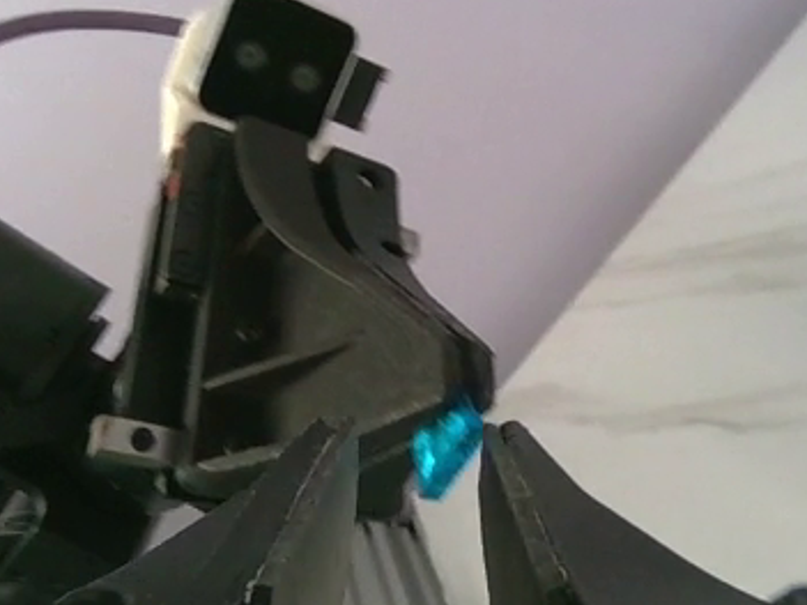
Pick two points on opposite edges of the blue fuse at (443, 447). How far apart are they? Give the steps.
True size ≈ 1.7 cm
Edges: (417, 480), (477, 407)
Size in pixels = √((477 - 417)² + (480 - 407)²) = 94 px
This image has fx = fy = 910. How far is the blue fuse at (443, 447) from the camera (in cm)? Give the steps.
Distance = focal length · true size / size in pixels = 910 · 1.7 / 94 = 16.5 cm
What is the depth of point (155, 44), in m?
0.64
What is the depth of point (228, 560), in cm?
8.6
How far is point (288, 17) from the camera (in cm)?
26.6
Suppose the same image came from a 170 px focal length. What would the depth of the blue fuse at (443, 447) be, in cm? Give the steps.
Distance = focal length · true size / size in pixels = 170 · 1.7 / 94 = 3.1 cm
